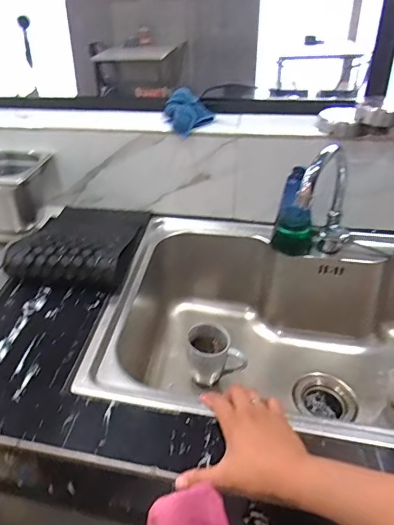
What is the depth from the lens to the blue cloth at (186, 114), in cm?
91.2
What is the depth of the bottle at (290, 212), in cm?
83.5
